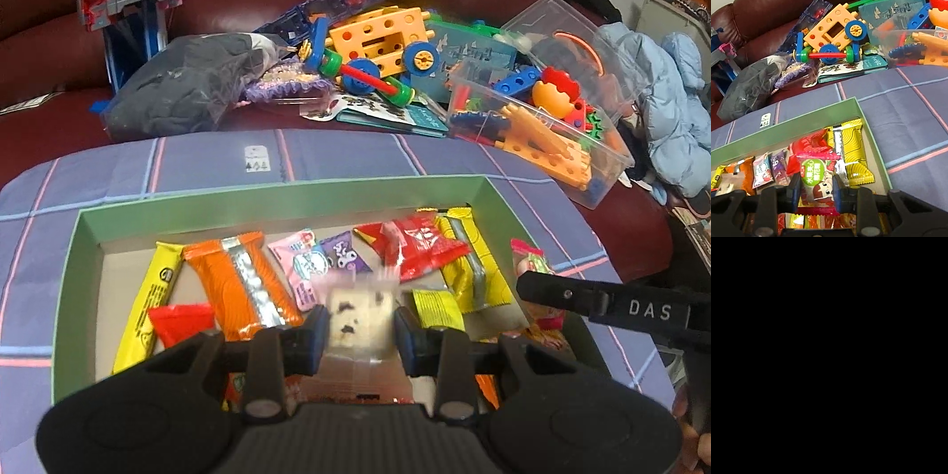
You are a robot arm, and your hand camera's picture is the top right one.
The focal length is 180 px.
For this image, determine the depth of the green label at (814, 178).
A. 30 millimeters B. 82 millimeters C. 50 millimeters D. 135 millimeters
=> D
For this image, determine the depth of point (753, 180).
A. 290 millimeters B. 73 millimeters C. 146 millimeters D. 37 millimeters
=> A
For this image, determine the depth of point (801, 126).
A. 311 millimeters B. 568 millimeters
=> A
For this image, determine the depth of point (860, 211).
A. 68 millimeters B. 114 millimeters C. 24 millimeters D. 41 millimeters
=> A
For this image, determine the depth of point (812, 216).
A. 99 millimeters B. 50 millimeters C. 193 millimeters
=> C
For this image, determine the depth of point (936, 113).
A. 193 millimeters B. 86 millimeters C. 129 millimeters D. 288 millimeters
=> D
